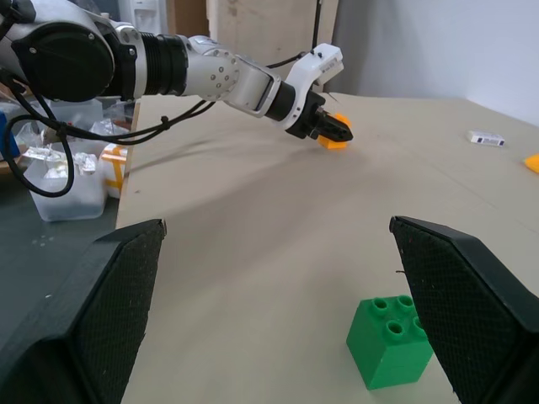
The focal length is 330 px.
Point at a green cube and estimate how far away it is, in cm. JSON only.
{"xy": [392, 341], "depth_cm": 16.8}
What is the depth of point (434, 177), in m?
0.429
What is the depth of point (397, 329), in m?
0.174
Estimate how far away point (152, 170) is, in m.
0.373
